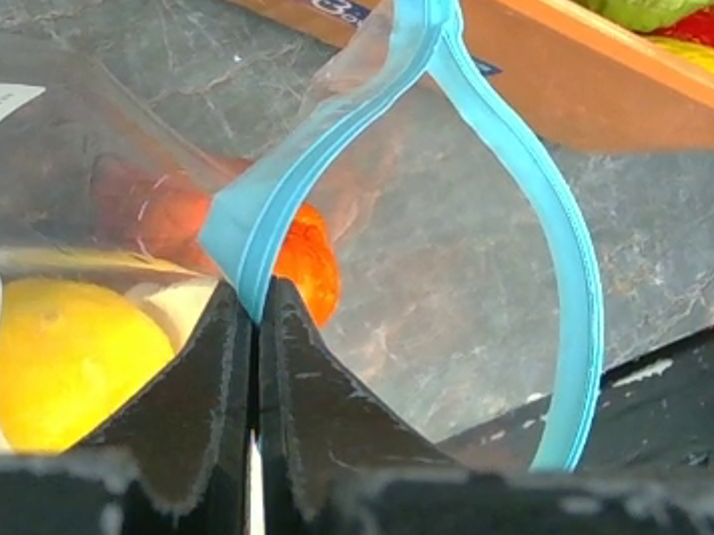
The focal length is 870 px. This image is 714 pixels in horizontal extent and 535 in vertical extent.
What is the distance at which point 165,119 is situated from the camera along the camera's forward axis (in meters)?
0.385

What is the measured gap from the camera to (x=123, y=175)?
1.195 ft

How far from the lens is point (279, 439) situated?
0.084 m

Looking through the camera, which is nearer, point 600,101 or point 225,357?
point 225,357

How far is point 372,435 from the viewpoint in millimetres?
86

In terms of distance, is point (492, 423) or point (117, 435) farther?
point (492, 423)

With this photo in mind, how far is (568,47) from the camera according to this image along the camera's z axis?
0.300 m

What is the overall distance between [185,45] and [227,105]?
0.034 metres

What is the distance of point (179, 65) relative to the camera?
0.388 m

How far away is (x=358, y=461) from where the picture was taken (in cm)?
7.8

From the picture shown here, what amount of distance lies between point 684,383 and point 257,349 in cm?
47.1

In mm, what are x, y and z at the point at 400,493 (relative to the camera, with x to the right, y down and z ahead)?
(2, 9, 34)

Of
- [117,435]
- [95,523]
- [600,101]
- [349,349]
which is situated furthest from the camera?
[349,349]

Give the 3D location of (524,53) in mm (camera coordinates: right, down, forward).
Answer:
(62, -80, 325)

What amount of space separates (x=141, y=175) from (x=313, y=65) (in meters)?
0.108

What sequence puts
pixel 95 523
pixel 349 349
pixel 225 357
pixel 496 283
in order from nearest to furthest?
pixel 95 523 < pixel 225 357 < pixel 349 349 < pixel 496 283

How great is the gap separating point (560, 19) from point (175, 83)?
185 millimetres

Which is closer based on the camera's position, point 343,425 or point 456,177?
point 343,425

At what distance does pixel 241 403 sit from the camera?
9.8 centimetres

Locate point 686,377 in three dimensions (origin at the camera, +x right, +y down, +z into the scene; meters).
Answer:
(0.192, 0.063, 0.539)

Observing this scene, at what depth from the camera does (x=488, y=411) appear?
473 millimetres

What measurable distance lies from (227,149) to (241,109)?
0.068 ft
